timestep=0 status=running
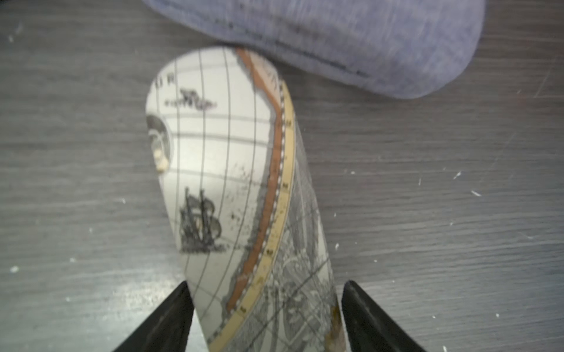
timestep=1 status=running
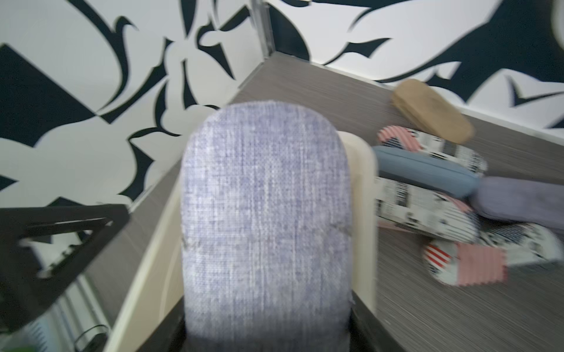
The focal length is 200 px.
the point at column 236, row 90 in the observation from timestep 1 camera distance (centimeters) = 61.1
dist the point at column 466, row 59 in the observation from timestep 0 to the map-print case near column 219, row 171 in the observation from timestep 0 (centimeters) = 11.6
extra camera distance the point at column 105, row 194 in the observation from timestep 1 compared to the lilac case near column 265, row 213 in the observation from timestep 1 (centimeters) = 40.5
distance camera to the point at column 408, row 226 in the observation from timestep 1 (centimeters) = 28.5
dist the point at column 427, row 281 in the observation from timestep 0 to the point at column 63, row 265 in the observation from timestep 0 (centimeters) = 20.5
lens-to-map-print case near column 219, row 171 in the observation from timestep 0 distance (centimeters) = 6.5
